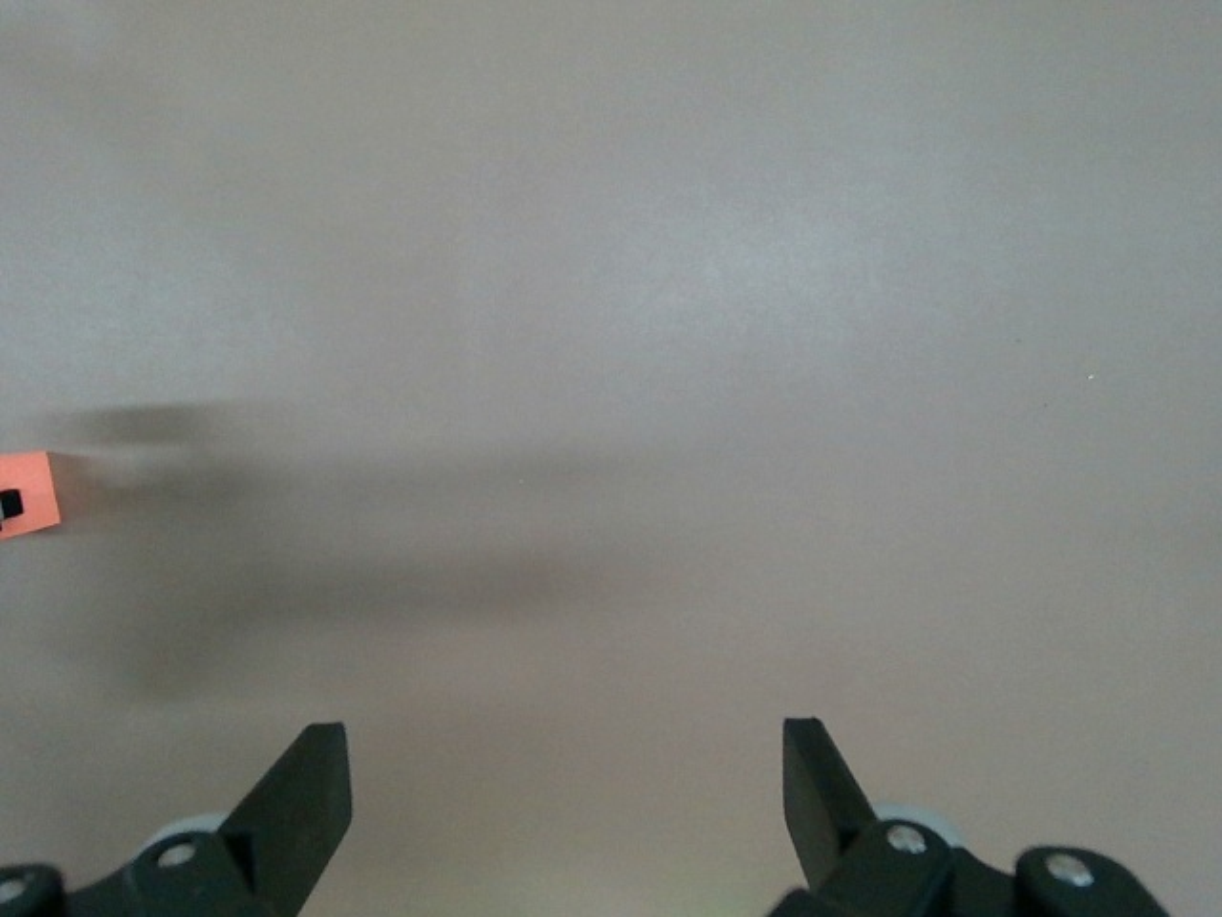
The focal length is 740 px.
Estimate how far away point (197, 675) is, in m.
0.64
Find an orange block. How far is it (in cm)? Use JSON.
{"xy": [23, 469], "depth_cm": 60.1}
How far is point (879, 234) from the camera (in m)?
0.57
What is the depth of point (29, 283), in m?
0.60
